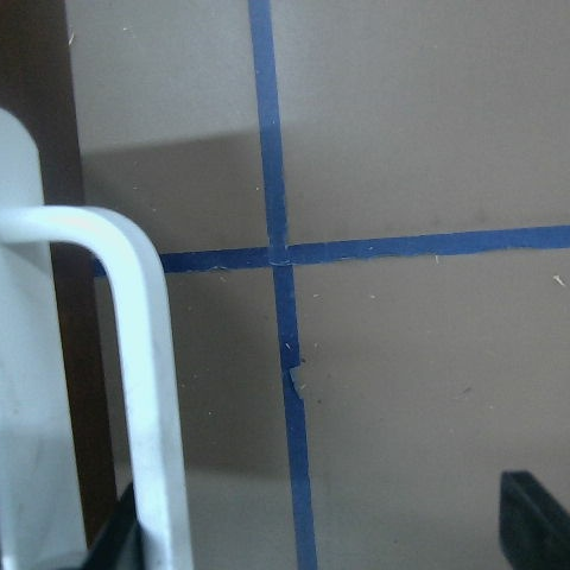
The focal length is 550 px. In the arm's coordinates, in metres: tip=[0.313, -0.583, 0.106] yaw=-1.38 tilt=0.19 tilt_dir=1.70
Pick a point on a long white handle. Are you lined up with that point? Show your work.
Long white handle: pixel (6, 228)
Where the gripper would land: (355, 388)
Gap right in the picture ≈ -0.068 m
Gap up in the picture ≈ 0.076 m
Picture right, in the arm's axes = (cos(yaw), sin(yaw)) = (cos(-1.38), sin(-1.38)) = (0.190, -0.982)
Picture up, in the arm's axes = (-sin(yaw), cos(yaw)) = (0.982, 0.190)
Move = gap right × picture right + gap up × picture up = -0.068 × (0.190, -0.982) + 0.076 × (0.982, 0.190) = (0.062, 0.081) m
Goal = tip + move = (0.313, -0.583) + (0.062, 0.081) = (0.375, -0.502) m
Distance to move = √(0.062² + 0.081²) = 0.102 m
Lined up (within 0.02 m)? 0.102 ≥ 0.02, so no
